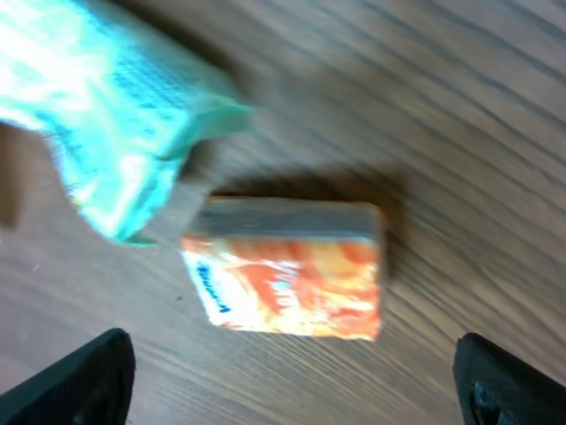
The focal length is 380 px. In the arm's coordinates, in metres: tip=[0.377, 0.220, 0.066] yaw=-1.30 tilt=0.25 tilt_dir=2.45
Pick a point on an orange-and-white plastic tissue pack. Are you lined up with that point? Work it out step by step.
Orange-and-white plastic tissue pack: pixel (284, 254)
Where the gripper would land: (330, 243)
Offset right in the picture ≈ -0.015 m
Offset up in the picture ≈ -0.005 m
Picture right, in the arm's axes = (cos(yaw), sin(yaw)) = (cos(-1.30), sin(-1.30)) = (0.267, -0.964)
Picture up, in the arm's axes = (-sin(yaw), cos(yaw)) = (0.964, 0.267)
Move = offset right · picture right + offset up · picture up = -0.015 · (0.267, -0.964) + (-0.005) · (0.964, 0.267) = (-0.009, 0.013) m
Target = tip + move = (0.377, 0.220) + (-0.009, 0.013) = (0.368, 0.233) m
Length of the move = √((-0.009)² + 0.013²) = 0.016 m
Lined up (within 0.02 m)? 0.016 < 0.02, so yes
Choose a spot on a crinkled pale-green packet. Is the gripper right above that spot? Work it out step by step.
Crinkled pale-green packet: pixel (56, 66)
Where the gripper would land: (330, 243)
Offset right in the picture ≈ -0.087 m
Offset up in the picture ≈ 0.055 m
Picture right, in the arm's axes = (cos(yaw), sin(yaw)) = (cos(-1.30), sin(-1.30)) = (0.267, -0.964)
Picture up, in the arm's axes = (-sin(yaw), cos(yaw)) = (0.964, 0.267)
Move = offset right · picture right + offset up · picture up = -0.087 · (0.267, -0.964) + 0.055 · (0.964, 0.267) = (0.030, 0.099) m
Target = tip + move = (0.377, 0.220) + (0.030, 0.099) = (0.407, 0.319) m
Length of the move = √(0.030² + 0.099²) = 0.103 m
Lined up (within 0.02 m)? 0.103 ≥ 0.02, so no
